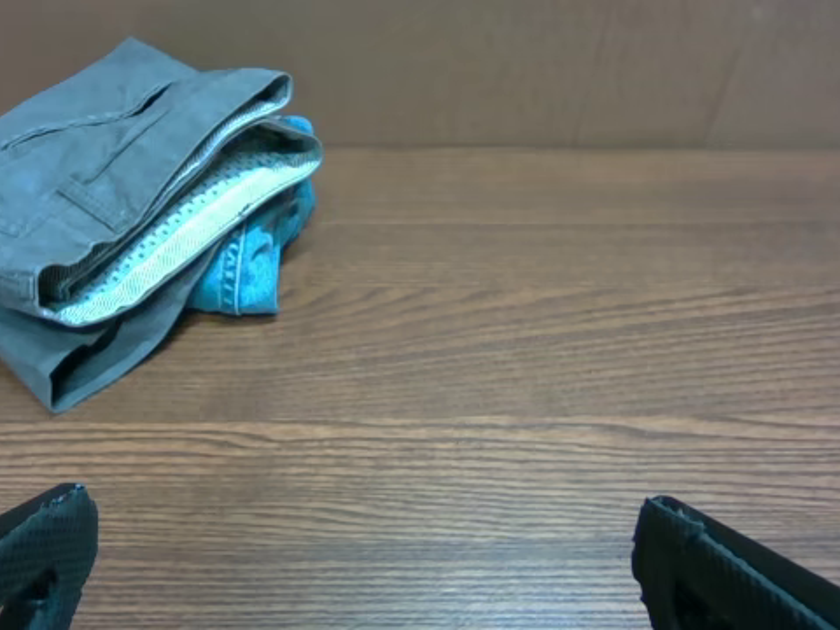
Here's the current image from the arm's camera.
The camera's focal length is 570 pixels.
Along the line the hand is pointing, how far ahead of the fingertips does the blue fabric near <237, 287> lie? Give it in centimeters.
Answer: 26.3 cm
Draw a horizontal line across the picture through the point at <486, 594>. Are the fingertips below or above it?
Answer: above
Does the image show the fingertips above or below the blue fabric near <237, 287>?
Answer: below
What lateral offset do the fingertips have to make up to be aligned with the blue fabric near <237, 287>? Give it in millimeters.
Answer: left 85 mm
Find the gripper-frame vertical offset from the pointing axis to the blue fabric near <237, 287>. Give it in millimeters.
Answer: down 71 mm
